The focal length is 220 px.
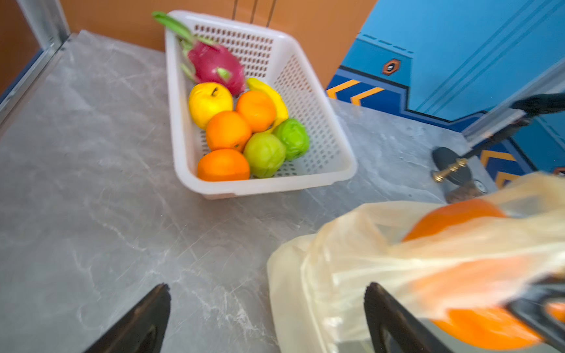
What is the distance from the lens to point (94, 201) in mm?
279

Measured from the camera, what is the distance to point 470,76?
640mm

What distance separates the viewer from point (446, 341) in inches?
14.80

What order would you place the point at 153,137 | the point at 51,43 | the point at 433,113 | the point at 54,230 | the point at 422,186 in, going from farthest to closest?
the point at 433,113, the point at 422,186, the point at 51,43, the point at 153,137, the point at 54,230

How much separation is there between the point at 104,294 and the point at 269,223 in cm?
22.4

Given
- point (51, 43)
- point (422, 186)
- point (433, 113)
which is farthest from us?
point (433, 113)

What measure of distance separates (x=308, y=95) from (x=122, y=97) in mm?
342

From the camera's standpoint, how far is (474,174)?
2.246 ft

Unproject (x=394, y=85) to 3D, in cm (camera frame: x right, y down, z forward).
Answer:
(31.2, -24.2, 63.5)

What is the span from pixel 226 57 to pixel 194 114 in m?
0.12

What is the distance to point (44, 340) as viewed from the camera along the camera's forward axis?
0.21 m

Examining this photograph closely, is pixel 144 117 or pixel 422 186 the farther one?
pixel 422 186

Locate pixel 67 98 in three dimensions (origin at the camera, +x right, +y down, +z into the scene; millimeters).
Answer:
(-352, -119, 332)

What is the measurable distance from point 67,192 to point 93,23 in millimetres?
359

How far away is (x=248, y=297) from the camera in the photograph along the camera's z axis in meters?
0.29

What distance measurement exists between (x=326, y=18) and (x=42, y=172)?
55.5cm

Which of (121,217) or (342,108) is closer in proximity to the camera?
(121,217)

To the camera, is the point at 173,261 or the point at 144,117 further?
the point at 144,117

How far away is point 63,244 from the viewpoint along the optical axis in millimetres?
247

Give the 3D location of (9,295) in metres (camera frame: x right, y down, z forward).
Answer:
(-0.283, 0.115, 0.211)

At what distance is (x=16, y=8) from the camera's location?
333 mm

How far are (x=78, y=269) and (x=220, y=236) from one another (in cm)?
16.5

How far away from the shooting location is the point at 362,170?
0.52 meters
